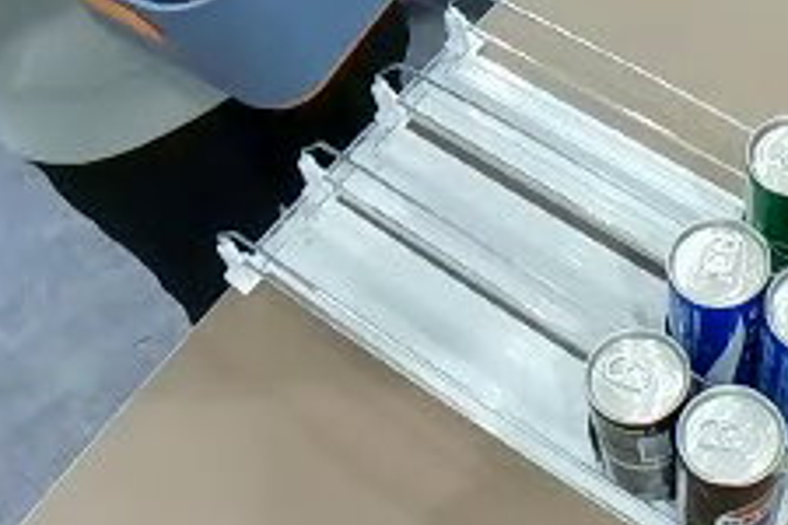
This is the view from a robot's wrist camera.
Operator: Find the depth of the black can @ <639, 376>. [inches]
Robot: Depth: 23.8 inches.
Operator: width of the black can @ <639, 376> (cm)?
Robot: About 4.2 centimetres, judging by the image.
